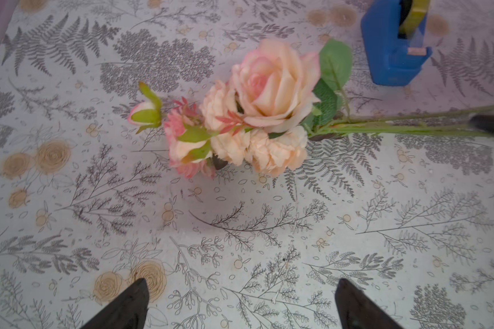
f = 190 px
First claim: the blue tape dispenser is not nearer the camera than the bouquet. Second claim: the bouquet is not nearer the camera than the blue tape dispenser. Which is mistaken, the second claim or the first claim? The second claim
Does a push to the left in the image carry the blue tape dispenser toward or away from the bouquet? Toward
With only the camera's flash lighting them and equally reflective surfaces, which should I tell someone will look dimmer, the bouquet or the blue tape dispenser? The blue tape dispenser
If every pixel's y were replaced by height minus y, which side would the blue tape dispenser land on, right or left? Right
